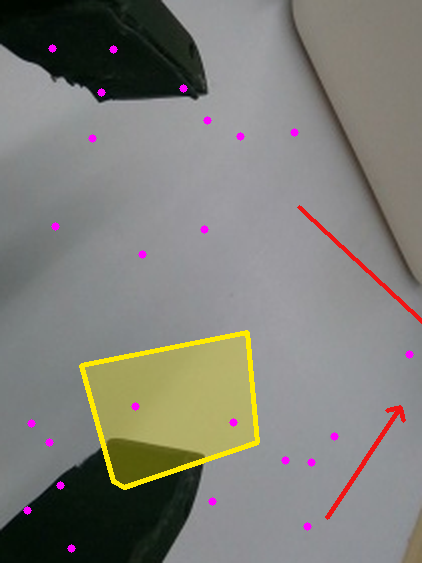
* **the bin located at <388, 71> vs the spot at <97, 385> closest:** the spot at <97, 385>
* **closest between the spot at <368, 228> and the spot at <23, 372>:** the spot at <23, 372>
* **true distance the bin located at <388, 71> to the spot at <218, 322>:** 6.2 in
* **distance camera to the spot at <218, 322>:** 8.5 in
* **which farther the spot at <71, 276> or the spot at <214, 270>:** the spot at <214, 270>
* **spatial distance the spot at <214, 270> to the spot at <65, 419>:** 3.5 in
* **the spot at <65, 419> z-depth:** 6.8 in
